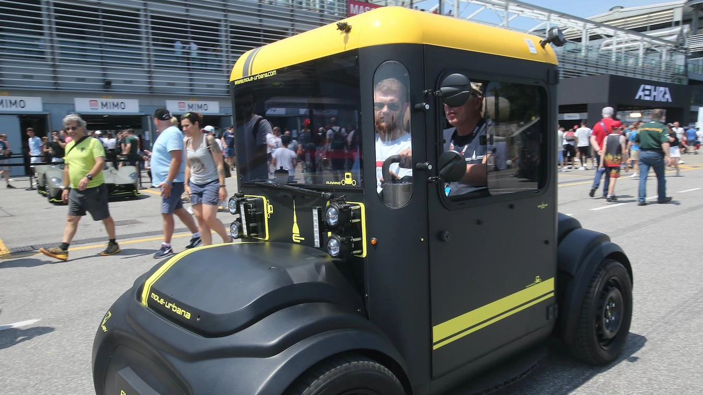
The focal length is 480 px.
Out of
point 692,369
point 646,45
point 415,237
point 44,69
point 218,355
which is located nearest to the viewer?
point 218,355

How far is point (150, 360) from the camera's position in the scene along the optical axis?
2002 millimetres

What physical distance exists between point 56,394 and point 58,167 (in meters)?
12.2

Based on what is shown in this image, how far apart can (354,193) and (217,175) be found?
153 inches

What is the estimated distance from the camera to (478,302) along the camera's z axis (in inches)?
98.1

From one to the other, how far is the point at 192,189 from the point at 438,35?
4325 mm

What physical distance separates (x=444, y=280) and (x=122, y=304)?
1601mm

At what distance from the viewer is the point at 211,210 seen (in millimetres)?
5625

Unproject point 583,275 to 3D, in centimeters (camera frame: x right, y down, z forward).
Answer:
(145, 49, 304)

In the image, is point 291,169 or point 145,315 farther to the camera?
point 291,169

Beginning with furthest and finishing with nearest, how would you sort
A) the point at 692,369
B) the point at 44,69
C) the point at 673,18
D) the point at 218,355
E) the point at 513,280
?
the point at 673,18
the point at 44,69
the point at 692,369
the point at 513,280
the point at 218,355

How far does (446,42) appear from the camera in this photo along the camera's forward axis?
2.21 m

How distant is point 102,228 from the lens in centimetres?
875

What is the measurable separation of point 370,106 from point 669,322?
137 inches

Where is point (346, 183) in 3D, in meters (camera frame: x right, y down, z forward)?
(-0.03, -0.07, 2.32)

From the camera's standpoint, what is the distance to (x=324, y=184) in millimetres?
2457

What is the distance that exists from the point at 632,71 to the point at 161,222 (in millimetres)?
36755

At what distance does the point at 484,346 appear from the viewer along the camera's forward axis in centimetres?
257

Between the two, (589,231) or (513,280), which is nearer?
(513,280)

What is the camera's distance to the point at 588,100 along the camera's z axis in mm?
27844

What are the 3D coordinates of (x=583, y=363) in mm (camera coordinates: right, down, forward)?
(1542, 1106, 3229)

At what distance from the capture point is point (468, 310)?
2.44m

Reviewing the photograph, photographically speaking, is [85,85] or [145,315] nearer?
[145,315]
